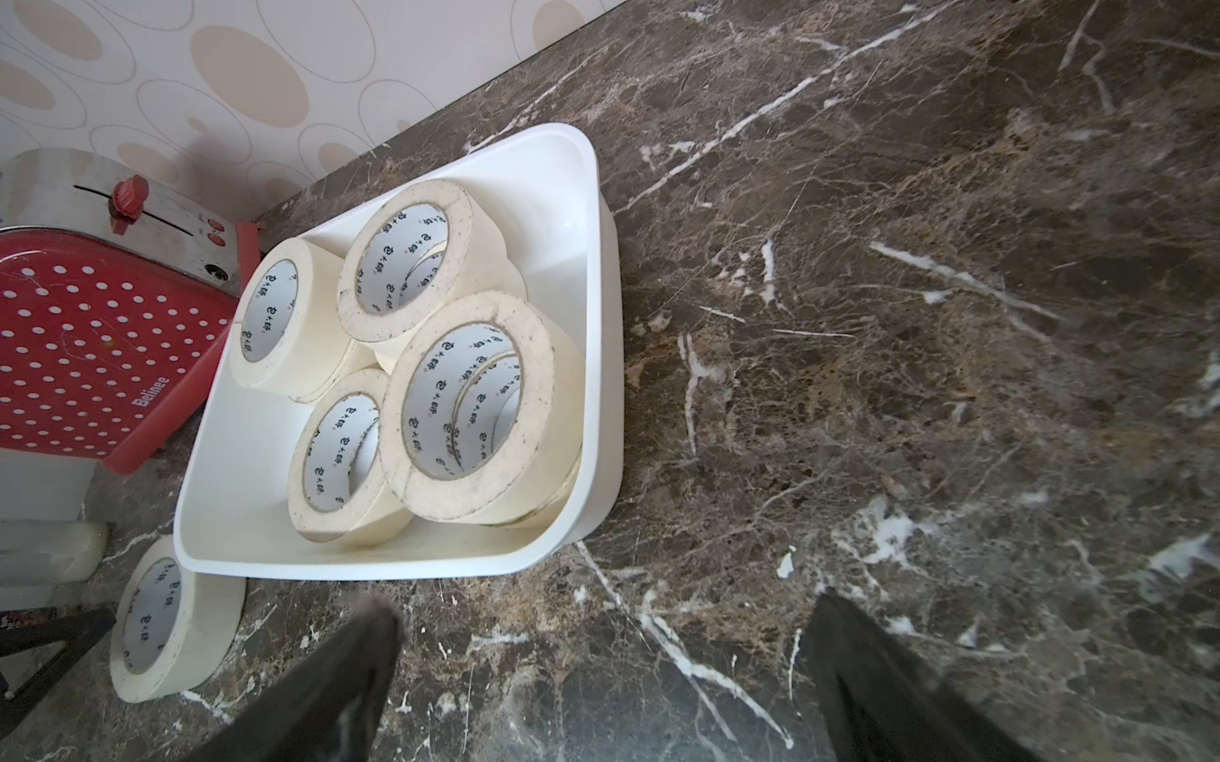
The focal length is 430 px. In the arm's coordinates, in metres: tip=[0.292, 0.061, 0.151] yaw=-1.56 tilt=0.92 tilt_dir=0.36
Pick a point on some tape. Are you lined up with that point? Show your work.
Tape: at (485, 392)
Where the gripper would land if lowered straight down: (725, 590)
Offset right in the image ≈ -0.138 m
Offset up in the image ≈ 0.106 m
Image right, in the arm's axes = (cos(yaw), sin(yaw)) = (cos(-1.56), sin(-1.56)) = (0.011, -1.000)
Image up, in the arm's axes = (-sin(yaw), cos(yaw)) = (1.000, 0.011)
Move = offset right × image right + offset up × image up = -0.138 × (0.011, -1.000) + 0.106 × (1.000, 0.011) = (0.104, 0.139) m
Goal = tip + move = (0.292, 0.061) + (0.104, 0.139) = (0.396, 0.200) m
Distance to move = √(0.104² + 0.139²) = 0.174 m
Lined up (within 0.02 m)? 0.174 ≥ 0.02, so no
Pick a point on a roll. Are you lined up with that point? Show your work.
Roll: at (171, 668)
Where the gripper would land if lowered straight down: (725, 590)
Offset right in the image ≈ -0.418 m
Offset up in the image ≈ -0.061 m
Image right, in the arm's axes = (cos(yaw), sin(yaw)) = (cos(-1.56), sin(-1.56)) = (0.011, -1.000)
Image up, in the arm's axes = (-sin(yaw), cos(yaw)) = (1.000, 0.011)
Move = offset right × image right + offset up × image up = -0.418 × (0.011, -1.000) + (-0.061) × (1.000, 0.011) = (-0.066, 0.417) m
Goal = tip + move = (0.292, 0.061) + (-0.066, 0.417) = (0.226, 0.478) m
Distance to move = √((-0.066)² + 0.417²) = 0.422 m
Lined up (within 0.02 m)? 0.422 ≥ 0.02, so no
